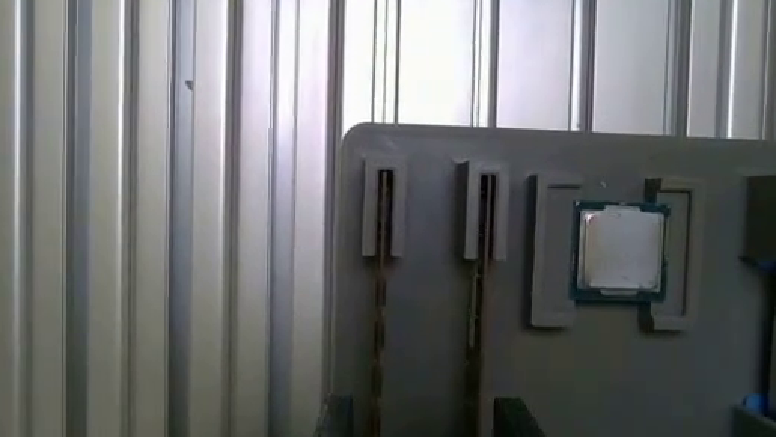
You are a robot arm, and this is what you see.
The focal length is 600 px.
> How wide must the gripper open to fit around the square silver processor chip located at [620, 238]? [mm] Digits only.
32
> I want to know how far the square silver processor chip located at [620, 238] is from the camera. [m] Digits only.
0.220
